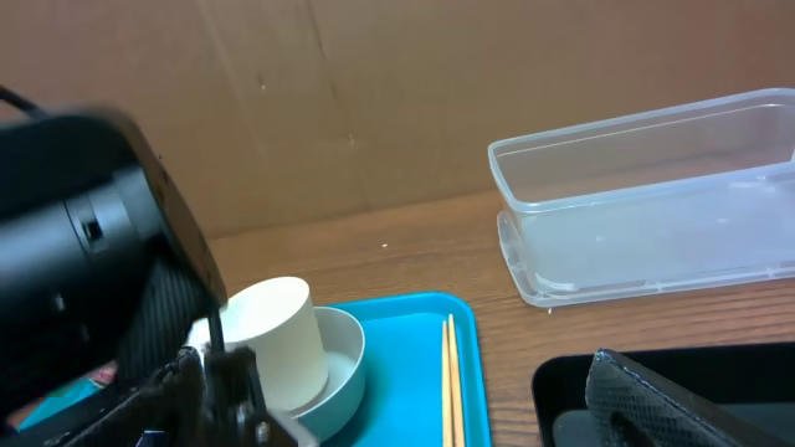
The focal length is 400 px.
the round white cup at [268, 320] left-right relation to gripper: left
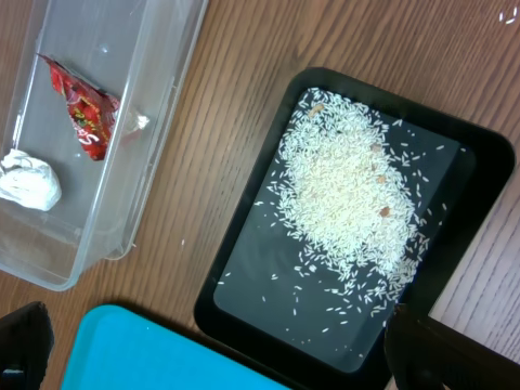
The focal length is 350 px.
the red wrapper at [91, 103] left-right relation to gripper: left
